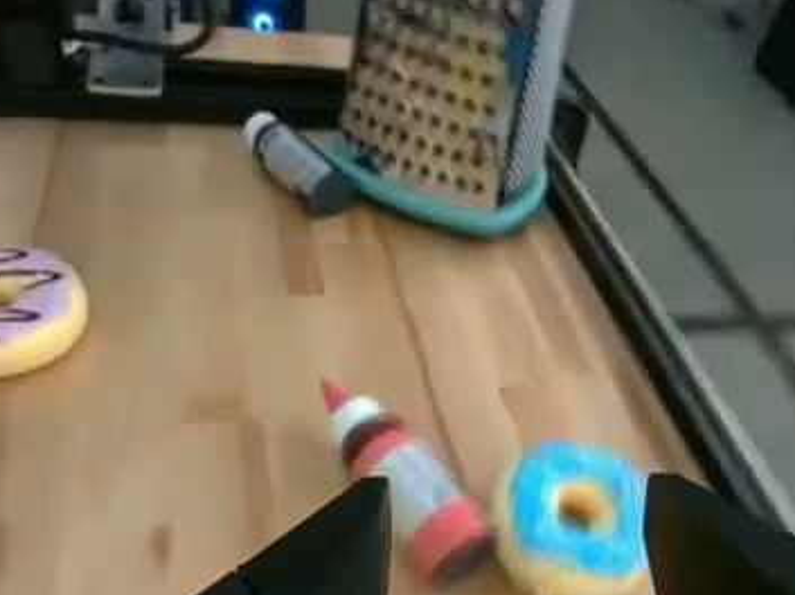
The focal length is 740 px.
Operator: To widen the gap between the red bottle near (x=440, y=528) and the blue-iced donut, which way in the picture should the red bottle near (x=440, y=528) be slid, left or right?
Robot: Left.
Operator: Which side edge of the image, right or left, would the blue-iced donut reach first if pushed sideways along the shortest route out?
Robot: Right.
